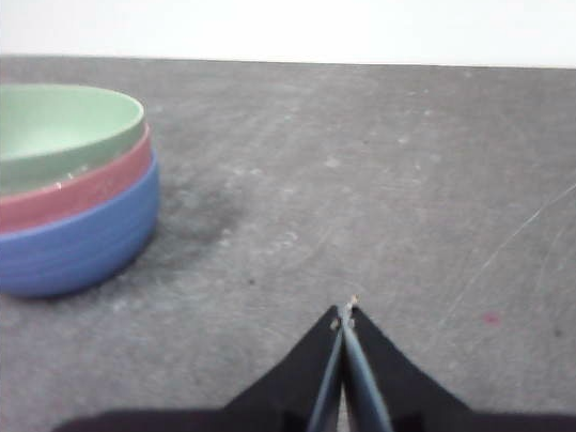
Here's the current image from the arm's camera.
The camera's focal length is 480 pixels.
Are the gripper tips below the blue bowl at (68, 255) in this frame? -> Yes.
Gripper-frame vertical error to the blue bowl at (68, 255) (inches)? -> Down by 1.9 inches.
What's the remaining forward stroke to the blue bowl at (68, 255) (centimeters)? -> ~14.3 centimeters.
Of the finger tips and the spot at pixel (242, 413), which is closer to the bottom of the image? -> The spot at pixel (242, 413).
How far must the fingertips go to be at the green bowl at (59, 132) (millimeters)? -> ~339 millimeters.
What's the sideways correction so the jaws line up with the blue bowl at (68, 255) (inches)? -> Left by 6.3 inches.
